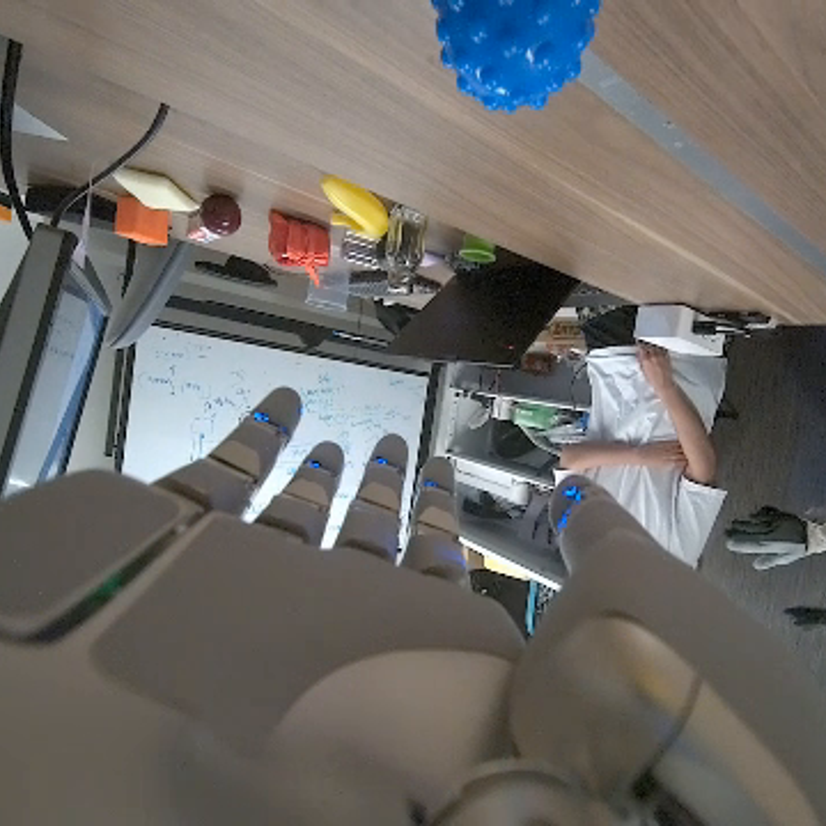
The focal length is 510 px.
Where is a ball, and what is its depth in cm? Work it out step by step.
Position in the image: (519, 49)
Endpoints: (441, 56), (581, 56)
Size in pixels = 581 - 441 = 140 px
Physical size: about 5.1 cm
Distance from the camera = focal length * physical size / size in pixels = 510 * 5.1 / 140 = 18.6 cm
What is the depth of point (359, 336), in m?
2.079
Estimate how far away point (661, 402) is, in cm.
164.0
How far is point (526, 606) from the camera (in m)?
2.181
